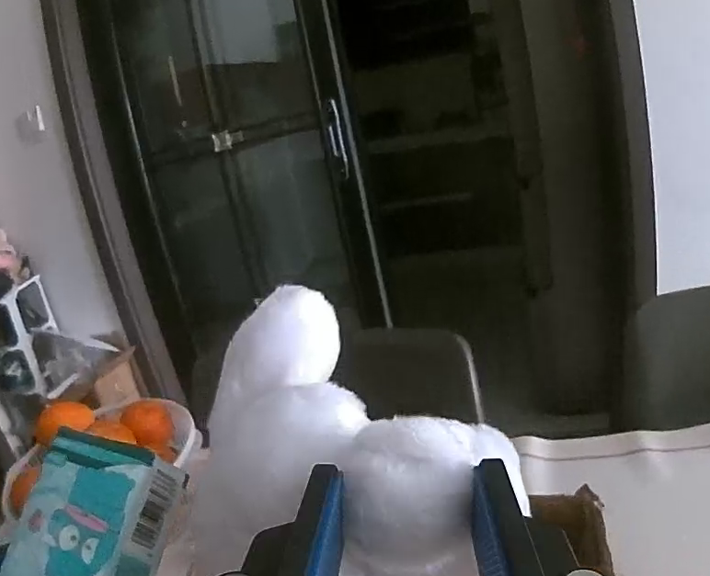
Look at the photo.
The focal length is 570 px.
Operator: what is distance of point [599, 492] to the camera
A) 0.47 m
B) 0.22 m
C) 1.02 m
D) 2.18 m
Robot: A)
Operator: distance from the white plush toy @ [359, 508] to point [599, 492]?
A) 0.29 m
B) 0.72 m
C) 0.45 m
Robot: C)
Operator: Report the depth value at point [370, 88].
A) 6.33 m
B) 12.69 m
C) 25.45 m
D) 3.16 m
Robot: D)
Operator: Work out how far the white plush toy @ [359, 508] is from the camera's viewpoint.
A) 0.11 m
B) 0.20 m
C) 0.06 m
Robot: A)
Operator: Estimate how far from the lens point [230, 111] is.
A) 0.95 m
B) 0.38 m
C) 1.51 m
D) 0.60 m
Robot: C)
